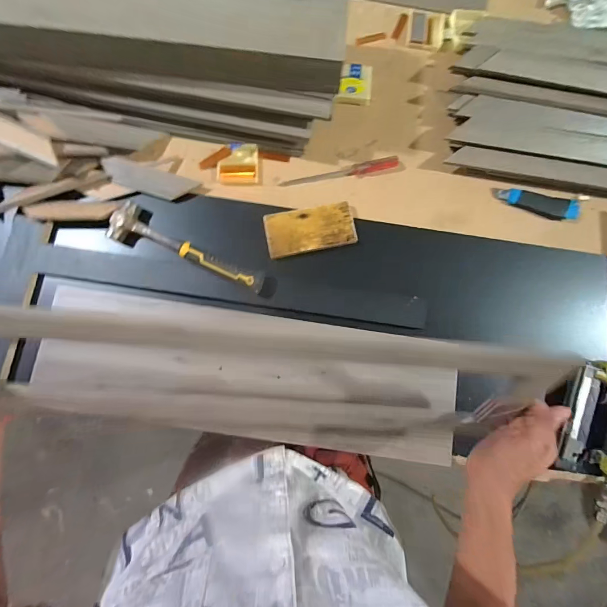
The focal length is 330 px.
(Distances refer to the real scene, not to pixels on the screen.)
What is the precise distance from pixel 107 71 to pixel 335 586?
747 mm

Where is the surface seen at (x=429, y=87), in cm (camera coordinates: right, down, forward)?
(24.3, -41.7, 61.3)

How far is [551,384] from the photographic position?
1.341ft

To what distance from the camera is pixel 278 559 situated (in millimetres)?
273

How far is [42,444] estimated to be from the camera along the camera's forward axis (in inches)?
52.85

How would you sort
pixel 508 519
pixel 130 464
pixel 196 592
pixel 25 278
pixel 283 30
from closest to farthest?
1. pixel 196 592
2. pixel 508 519
3. pixel 283 30
4. pixel 25 278
5. pixel 130 464

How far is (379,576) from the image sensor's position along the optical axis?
0.922 ft

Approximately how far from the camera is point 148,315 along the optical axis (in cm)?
56.9

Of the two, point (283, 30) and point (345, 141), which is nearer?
point (283, 30)

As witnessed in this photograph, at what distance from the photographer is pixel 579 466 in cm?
53.5

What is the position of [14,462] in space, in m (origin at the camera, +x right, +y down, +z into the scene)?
(-1.056, 0.576, 1.294)

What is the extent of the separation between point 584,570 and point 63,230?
7.370ft

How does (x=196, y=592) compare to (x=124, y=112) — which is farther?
(x=124, y=112)

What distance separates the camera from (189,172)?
0.596 m

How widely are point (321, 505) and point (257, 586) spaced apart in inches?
5.12

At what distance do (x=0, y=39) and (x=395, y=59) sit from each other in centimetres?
64.1

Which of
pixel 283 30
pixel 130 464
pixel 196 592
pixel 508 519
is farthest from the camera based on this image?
pixel 130 464

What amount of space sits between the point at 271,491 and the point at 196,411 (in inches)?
9.15

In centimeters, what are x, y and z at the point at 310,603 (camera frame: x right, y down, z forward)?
(0.5, 20.8, 24.5)

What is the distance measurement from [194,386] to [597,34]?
0.989m

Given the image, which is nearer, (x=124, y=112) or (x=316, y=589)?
(x=316, y=589)

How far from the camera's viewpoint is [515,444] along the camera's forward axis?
0.385 meters

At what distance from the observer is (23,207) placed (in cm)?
57.7
